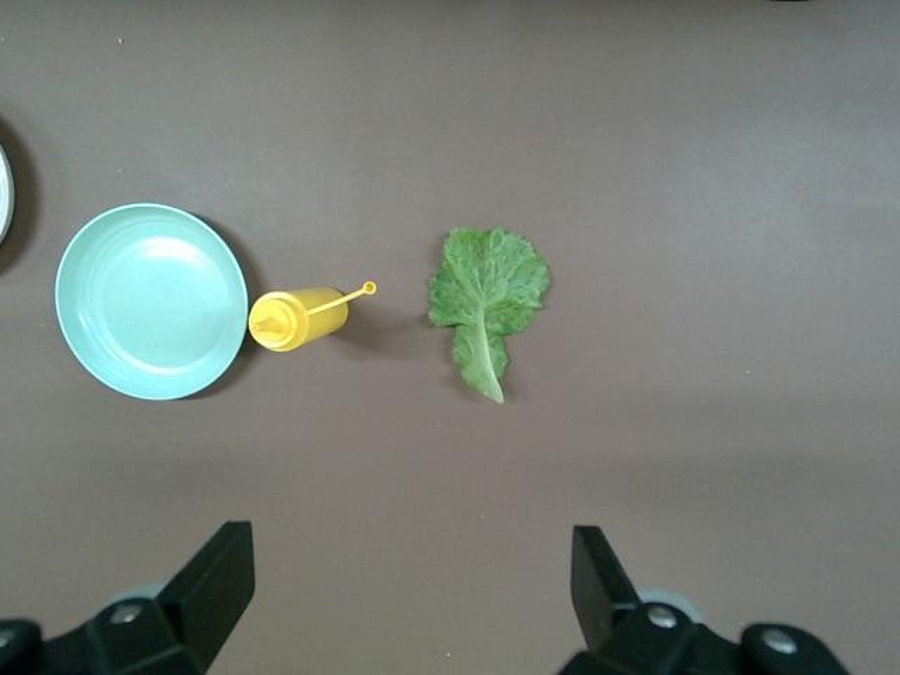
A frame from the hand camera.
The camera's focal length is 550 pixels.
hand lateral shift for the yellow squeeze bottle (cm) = 11.2 to the left
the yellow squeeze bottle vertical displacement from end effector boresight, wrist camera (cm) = 4.5 up
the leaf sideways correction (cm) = 5.3 to the right
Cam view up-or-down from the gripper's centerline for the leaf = up
